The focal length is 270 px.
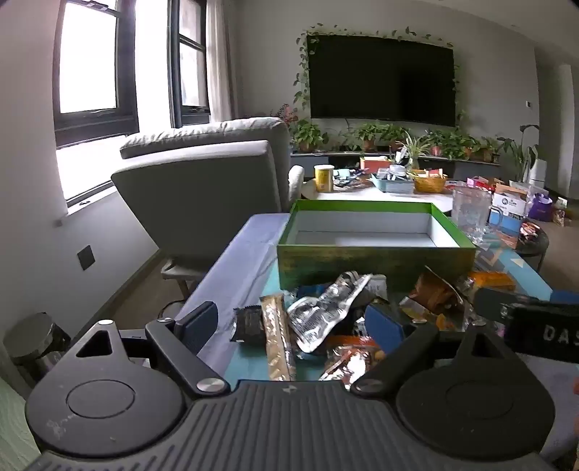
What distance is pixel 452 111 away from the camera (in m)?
2.295

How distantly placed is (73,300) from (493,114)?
12.862 ft

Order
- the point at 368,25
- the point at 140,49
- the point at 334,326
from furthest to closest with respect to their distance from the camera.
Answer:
the point at 368,25 → the point at 140,49 → the point at 334,326

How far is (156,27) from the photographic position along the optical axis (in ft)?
4.411

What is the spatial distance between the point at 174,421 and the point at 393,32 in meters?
3.169

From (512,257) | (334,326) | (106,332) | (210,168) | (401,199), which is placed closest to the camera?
(106,332)

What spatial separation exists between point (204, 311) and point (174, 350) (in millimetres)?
41

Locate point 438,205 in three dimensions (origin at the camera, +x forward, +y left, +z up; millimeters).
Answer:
(988, -609, 158)

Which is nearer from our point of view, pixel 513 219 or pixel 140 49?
pixel 513 219

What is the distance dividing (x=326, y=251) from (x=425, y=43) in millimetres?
3020

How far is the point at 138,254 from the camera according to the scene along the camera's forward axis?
4.391 feet

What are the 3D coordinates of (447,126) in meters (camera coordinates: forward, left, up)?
(2.375, -1.713, 1.268)

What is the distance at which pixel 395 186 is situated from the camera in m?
1.112

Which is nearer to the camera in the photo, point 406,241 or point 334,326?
point 334,326

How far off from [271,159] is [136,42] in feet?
4.406

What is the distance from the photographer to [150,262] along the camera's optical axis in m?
1.441

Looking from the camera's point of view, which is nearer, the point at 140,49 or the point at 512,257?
the point at 512,257

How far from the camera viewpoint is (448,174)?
245.6 cm

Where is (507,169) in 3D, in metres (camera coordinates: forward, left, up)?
(2.371, -2.594, 0.881)

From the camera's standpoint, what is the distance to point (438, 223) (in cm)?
44.7

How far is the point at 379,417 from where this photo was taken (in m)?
0.048

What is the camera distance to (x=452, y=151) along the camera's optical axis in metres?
2.335

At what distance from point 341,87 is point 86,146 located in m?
2.309
